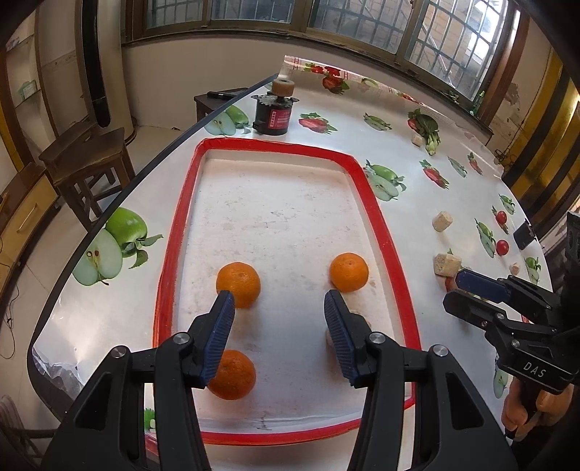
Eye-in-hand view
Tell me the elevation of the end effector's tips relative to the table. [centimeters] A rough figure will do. 5 cm
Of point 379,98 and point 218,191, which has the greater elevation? point 379,98
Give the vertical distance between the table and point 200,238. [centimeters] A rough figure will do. 0 cm
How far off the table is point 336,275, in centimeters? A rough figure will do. 2 cm
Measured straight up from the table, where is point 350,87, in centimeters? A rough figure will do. 4 cm
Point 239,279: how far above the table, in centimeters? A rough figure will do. 3 cm
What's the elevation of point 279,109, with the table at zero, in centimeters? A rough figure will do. 4 cm
